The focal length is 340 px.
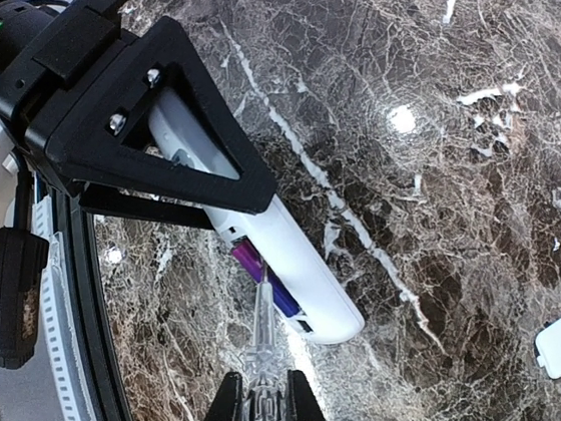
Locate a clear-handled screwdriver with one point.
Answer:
(265, 341)

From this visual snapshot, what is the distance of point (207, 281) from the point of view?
8.55 inches

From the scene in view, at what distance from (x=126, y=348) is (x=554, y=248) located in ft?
0.973

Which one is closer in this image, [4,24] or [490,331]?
[4,24]

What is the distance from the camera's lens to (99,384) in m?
0.253

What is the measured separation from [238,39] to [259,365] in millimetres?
229

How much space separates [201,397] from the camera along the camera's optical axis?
0.206 metres

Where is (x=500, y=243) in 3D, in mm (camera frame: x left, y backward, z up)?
(-109, -146, -16)

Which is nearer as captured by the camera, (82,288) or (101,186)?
(101,186)

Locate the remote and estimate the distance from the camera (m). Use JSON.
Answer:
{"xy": [324, 271], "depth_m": 0.142}

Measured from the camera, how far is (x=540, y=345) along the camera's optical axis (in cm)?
12.6

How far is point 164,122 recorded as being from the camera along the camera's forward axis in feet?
0.420

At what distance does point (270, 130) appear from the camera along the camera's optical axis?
0.701 feet

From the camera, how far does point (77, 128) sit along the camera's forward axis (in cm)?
8.7

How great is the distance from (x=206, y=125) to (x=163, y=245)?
13.9cm

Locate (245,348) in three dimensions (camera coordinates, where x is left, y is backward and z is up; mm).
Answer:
(21, -198, -84)

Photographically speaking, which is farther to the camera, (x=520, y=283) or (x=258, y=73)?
(x=258, y=73)

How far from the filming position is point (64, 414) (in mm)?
272

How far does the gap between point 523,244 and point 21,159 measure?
0.762 ft
